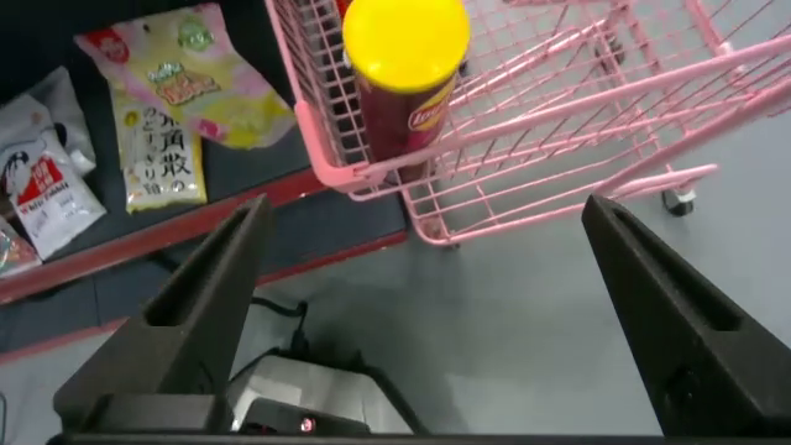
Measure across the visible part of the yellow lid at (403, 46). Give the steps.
Physical size: about 6.6 cm
Edges: (345, 46), (466, 46)
Size in pixels = 466 - 345 = 121 px
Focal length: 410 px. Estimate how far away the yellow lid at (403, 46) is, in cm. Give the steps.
Depth = focal length * physical size / size in pixels = 410 * 6.6 / 121 = 22.4 cm
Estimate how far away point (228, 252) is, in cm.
9.5
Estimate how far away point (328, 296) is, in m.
1.081
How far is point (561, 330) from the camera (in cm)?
95.8
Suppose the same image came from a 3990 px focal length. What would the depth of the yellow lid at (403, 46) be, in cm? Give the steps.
Depth = focal length * physical size / size in pixels = 3990 * 6.6 / 121 = 217.6 cm
